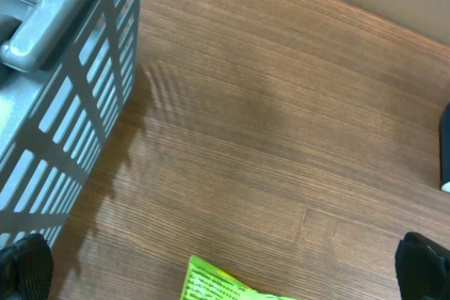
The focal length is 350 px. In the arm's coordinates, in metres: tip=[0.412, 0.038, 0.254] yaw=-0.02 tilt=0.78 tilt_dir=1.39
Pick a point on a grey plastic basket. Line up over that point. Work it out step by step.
Grey plastic basket: pixel (10, 38)
Spot straight below the gripper: (182, 244)
Offset right in the image ≈ -0.073 m
Offset up in the image ≈ 0.069 m
Image right, in the arm's axes = (cos(yaw), sin(yaw)) = (cos(-0.02), sin(-0.02)) = (1.000, -0.020)
Image up, in the arm's axes = (-sin(yaw), cos(yaw)) = (0.020, 1.000)
Move = offset right * image right + offset up * image up = -0.073 * (1.000, -0.020) + 0.069 * (0.020, 1.000) = (-0.072, 0.070) m
New position = tip + move = (0.412, 0.038) + (-0.072, 0.070) = (0.340, 0.108) m
Length of the move = sqrt((-0.072)^2 + 0.070^2) = 0.100 m
Lined up already (within 0.02 m)? 0.100 >= 0.02, so no
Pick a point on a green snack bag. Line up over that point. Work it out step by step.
Green snack bag: pixel (217, 299)
Spot straight below the gripper: (182, 244)
Offset right in the image ≈ 0.031 m
Offset up in the image ≈ -0.046 m
Image right, in the arm's axes = (cos(yaw), sin(yaw)) = (cos(-0.02), sin(-0.02)) = (1.000, -0.020)
Image up, in the arm's axes = (-sin(yaw), cos(yaw)) = (0.020, 1.000)
Move = offset right * image right + offset up * image up = 0.031 * (1.000, -0.020) + (-0.046) * (0.020, 1.000) = (0.030, -0.047) m
New position = tip + move = (0.412, 0.038) + (0.030, -0.047) = (0.442, -0.009) m
Length of the move = sqrt(0.030^2 + (-0.047)^2) = 0.056 m
Lined up already (within 0.02 m)? 0.056 >= 0.02, so no
